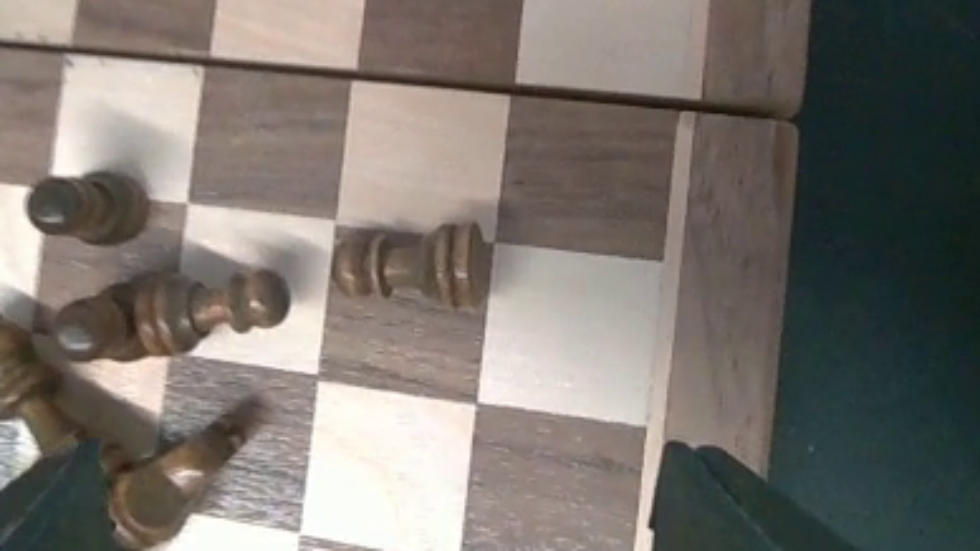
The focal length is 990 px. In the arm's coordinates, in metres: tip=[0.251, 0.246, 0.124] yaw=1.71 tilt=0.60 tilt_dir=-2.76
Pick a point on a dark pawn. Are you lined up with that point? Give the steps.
Dark pawn: pixel (97, 205)
Spot straight below the gripper: (460, 394)
Gap right in the picture: about -0.065 m
Gap up in the picture: about 0.035 m
Picture right, in the arm's axes = (cos(yaw), sin(yaw)) = (cos(1.71), sin(1.71)) = (-0.139, 0.990)
Picture up, in the arm's axes = (-sin(yaw), cos(yaw)) = (-0.990, -0.139)
Move = gap right * picture right + gap up * picture up = -0.065 * (-0.139, 0.990) + 0.035 * (-0.990, -0.139) = (-0.026, -0.069) m
Goal = tip + move = (0.251, 0.246) + (-0.026, -0.069) = (0.225, 0.177) m
Length of the move = sqrt((-0.026)^2 + (-0.069)^2) = 0.074 m
Lined up (within 0.02 m)? 0.074 >= 0.02, so no
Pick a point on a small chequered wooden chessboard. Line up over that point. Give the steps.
Small chequered wooden chessboard: pixel (309, 1)
Spot straight below the gripper: (460, 394)
Gap right in the picture: about -0.029 m
Gap up in the picture: about 0.077 m
Picture right, in the arm's axes = (cos(yaw), sin(yaw)) = (cos(1.71), sin(1.71)) = (-0.139, 0.990)
Picture up, in the arm's axes = (-sin(yaw), cos(yaw)) = (-0.990, -0.139)
Move = gap right * picture right + gap up * picture up = -0.029 * (-0.139, 0.990) + 0.077 * (-0.990, -0.139) = (-0.072, -0.039) m
Goal = tip + move = (0.251, 0.246) + (-0.072, -0.039) = (0.179, 0.207) m
Length of the move = sqrt((-0.072)^2 + (-0.039)^2) = 0.082 m
Lined up before the move (within 0.02 m)? 0.082 >= 0.02, so no
